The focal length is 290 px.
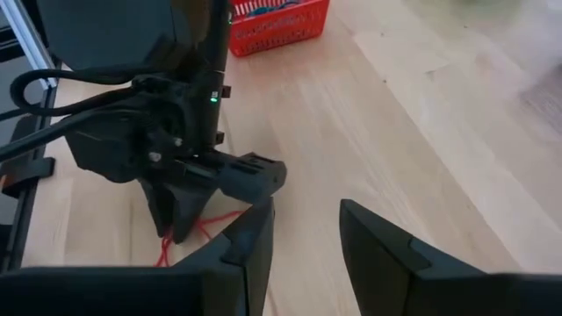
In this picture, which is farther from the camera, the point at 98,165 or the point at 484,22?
the point at 484,22

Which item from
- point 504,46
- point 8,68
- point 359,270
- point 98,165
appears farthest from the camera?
point 8,68

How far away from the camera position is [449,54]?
0.34m

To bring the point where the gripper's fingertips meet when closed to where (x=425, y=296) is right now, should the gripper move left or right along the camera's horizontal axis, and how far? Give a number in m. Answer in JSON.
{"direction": "right", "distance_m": 0.017}

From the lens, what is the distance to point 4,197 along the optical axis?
32.0cm

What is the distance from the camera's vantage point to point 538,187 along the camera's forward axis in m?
0.24

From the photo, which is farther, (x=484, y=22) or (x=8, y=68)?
(x=8, y=68)

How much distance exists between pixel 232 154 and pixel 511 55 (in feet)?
1.10

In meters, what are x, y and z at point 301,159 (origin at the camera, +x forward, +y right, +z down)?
(0.291, 0.019, 0.000)

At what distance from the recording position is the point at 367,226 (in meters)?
0.08

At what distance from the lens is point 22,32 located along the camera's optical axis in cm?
39.6

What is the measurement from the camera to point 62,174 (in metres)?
0.33

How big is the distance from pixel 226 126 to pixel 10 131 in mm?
304

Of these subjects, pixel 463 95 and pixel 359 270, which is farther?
pixel 463 95

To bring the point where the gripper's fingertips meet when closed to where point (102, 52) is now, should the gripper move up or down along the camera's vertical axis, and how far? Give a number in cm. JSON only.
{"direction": "up", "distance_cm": 7.0}

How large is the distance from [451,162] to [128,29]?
0.27m

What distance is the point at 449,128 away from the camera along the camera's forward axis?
0.28m

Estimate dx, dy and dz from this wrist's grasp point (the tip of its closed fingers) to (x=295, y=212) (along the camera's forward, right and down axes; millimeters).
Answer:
(153, 1, 31)

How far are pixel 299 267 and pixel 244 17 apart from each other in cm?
36.7

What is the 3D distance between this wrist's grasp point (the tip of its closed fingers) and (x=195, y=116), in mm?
124

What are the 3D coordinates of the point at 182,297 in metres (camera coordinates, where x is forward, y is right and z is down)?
(0.035, -0.013, 0.017)

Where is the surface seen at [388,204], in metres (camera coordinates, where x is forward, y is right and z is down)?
(0.254, 0.095, 0.040)

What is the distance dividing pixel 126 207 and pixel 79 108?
0.14 metres

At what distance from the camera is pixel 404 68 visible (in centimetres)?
33.5

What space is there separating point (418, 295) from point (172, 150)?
6.81 inches

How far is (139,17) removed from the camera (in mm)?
128

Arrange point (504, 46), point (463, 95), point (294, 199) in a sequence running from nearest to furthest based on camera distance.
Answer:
point (294, 199) < point (463, 95) < point (504, 46)
